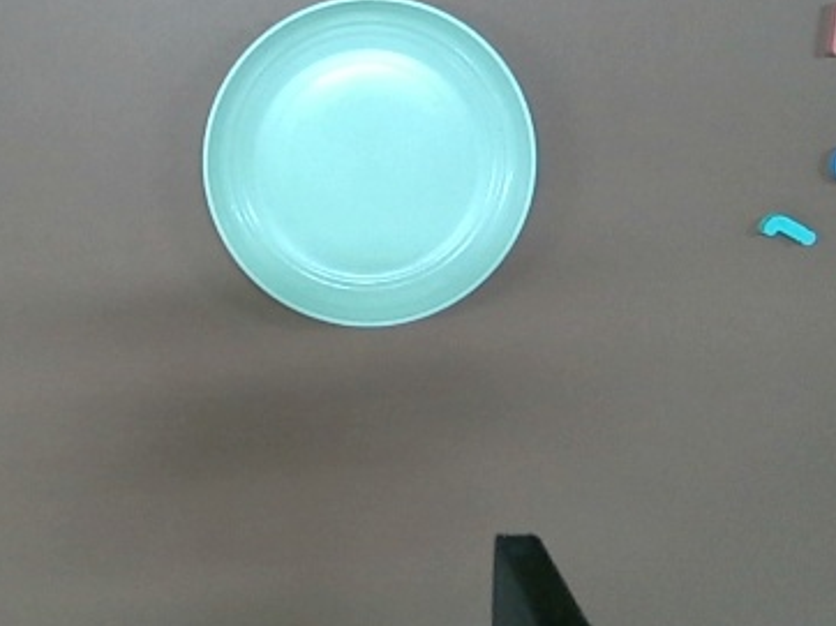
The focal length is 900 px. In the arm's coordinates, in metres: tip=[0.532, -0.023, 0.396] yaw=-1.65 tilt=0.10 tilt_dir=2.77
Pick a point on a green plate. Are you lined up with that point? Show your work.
Green plate: at (370, 158)
Where the gripper would land: (290, 201)
Error right in the image: about 0.050 m
Error up in the image: about 0.026 m
Image right, in the arm's axes = (cos(yaw), sin(yaw)) = (cos(-1.65), sin(-1.65)) = (-0.079, -0.997)
Image up, in the arm's axes = (-sin(yaw), cos(yaw)) = (0.997, -0.079)
Move = error right * image right + error up * image up = 0.050 * (-0.079, -0.997) + 0.026 * (0.997, -0.079) = (0.022, -0.052) m
Goal = tip + move = (0.532, -0.023) + (0.022, -0.052) = (0.554, -0.075) m
Distance to move = sqrt(0.022^2 + (-0.052)^2) = 0.056 m
Lined up (within 0.02 m)? 0.056 >= 0.02, so no
